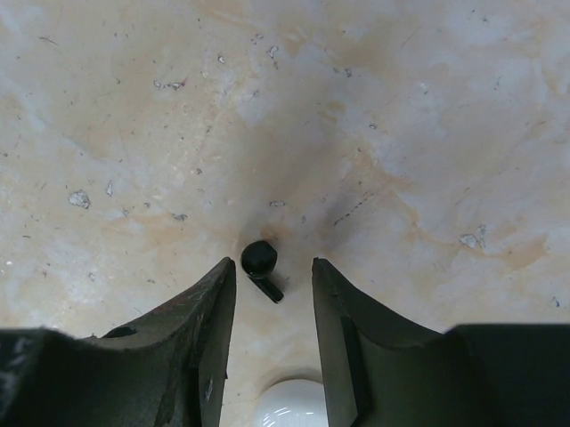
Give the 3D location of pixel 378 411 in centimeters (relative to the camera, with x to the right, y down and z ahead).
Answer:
(1.7, 3.6, 6.4)

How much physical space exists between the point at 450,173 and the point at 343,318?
0.089 meters

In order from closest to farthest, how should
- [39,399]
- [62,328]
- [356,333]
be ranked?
[39,399]
[356,333]
[62,328]

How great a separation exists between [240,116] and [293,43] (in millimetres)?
33

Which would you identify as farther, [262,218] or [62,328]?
[62,328]

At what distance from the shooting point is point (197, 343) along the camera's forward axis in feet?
0.256

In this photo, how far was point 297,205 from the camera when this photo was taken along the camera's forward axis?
148 millimetres

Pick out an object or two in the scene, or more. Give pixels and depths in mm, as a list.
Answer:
- white dome (289, 405): 174 mm

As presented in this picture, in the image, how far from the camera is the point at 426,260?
0.515 feet

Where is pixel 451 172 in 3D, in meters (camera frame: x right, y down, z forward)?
(0.067, -0.018, 0.141)

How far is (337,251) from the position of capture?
6.15 inches

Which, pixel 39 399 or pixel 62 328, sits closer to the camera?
pixel 39 399

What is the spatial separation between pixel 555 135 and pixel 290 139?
0.338 feet

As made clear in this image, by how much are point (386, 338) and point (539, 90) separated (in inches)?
4.73

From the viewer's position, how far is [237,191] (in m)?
0.146

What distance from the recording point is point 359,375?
0.225 feet

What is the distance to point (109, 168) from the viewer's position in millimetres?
144

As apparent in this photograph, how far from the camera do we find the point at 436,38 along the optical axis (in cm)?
12.2
